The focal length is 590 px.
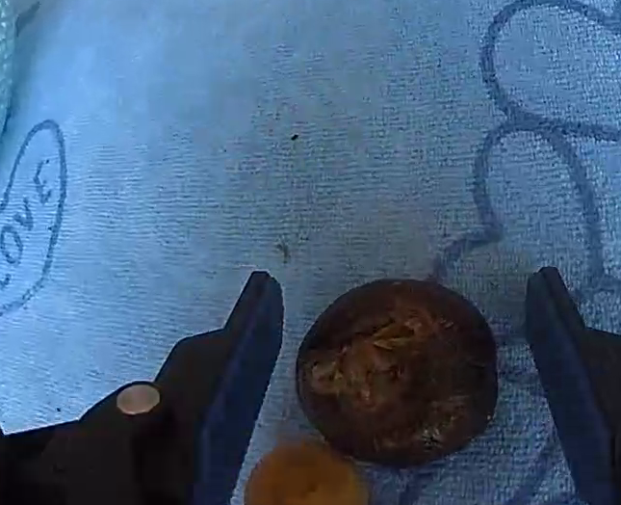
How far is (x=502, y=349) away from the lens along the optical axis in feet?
0.408

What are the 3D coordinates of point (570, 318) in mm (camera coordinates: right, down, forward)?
(45, 13, 97)

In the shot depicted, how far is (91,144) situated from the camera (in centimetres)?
20.9

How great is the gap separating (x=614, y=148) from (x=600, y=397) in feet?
0.229

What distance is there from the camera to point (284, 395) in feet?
0.478

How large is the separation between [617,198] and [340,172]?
72mm

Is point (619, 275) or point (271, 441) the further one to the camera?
point (271, 441)

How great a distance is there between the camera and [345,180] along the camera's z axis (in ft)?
0.510

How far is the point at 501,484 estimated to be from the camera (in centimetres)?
11.5

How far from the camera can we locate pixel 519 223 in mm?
130

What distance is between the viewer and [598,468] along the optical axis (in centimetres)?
7.3

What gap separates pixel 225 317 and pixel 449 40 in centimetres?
9.7

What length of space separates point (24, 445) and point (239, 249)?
0.092 meters

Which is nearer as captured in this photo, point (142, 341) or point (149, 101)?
point (142, 341)

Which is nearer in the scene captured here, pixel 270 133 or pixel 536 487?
pixel 536 487

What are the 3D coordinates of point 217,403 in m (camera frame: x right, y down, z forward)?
(-0.015, 0.023, 0.088)

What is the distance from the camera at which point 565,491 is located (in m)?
0.109

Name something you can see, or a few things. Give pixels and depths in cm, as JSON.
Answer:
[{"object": "small yellow-brown fruit", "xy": [306, 496], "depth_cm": 11.3}, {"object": "dark brown wrinkled round fruit", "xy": [398, 385], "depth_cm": 11.2}]
